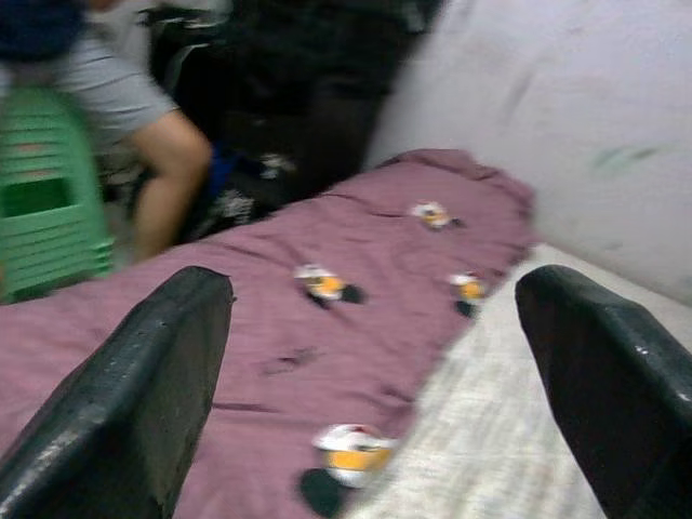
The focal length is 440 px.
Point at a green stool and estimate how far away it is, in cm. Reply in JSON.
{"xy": [56, 242], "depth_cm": 104.4}
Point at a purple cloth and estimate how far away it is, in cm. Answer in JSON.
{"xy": [306, 368], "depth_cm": 58.7}
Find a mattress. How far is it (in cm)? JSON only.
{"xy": [483, 454], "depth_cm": 55.7}
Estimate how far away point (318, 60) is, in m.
1.065
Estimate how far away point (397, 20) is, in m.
1.099
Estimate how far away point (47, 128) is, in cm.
95.6
